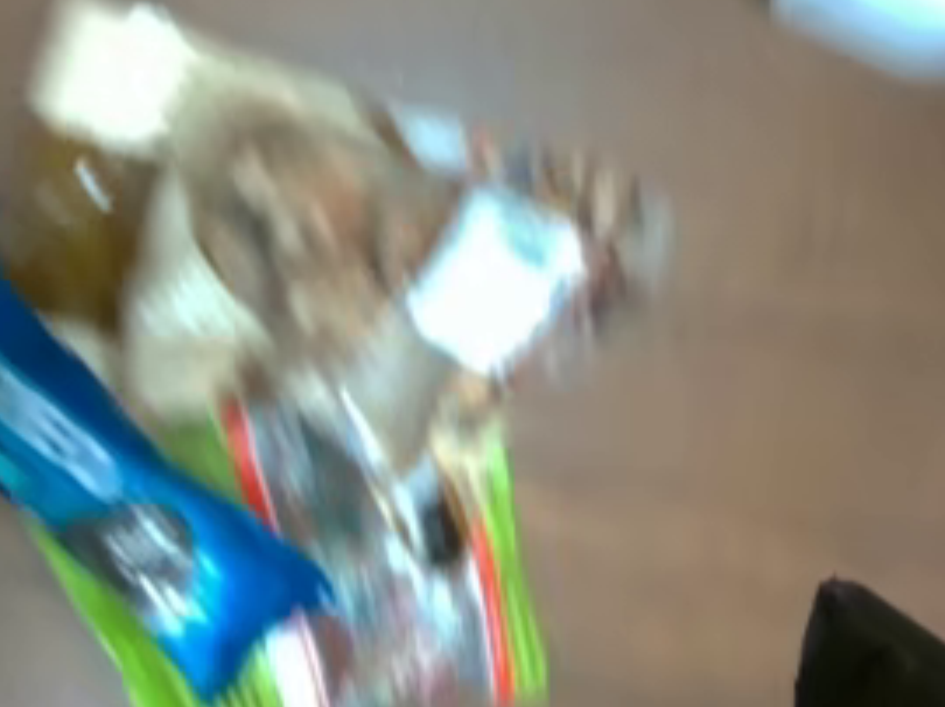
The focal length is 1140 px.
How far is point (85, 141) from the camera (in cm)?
41.1
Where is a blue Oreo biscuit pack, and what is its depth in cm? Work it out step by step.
Location: (180, 551)
Edge pixels: (19, 506), (118, 407)
Size in pixels = √((118 - 19)² + (506 - 407)²) = 140 px
True size ≈ 4.2 cm
Depth = focal length × true size / size in pixels = 1140 × 4.2 / 140 = 34.2 cm
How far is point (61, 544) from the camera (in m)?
0.354
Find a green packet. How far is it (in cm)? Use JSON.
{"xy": [421, 652], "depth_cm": 40.7}
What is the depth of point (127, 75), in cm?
41.2
